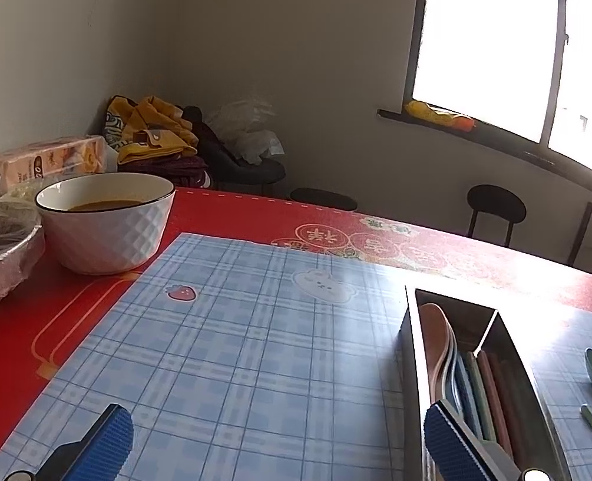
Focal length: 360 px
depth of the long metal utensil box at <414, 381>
Roughly 20 centimetres.
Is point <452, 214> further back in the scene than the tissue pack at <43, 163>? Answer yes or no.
yes
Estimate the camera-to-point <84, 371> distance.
20 centimetres from the camera.
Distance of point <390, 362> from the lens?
About 26 centimetres from the camera.
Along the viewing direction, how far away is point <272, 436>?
Point <272, 436> sits about 18 centimetres away.
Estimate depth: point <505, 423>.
20 centimetres, roughly.
